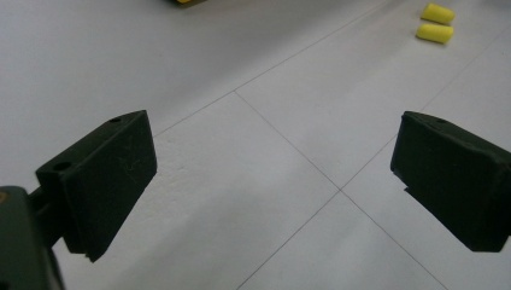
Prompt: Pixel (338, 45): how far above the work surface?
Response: Approx. 0.0 inches.

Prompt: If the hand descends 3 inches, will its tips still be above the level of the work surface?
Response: No.

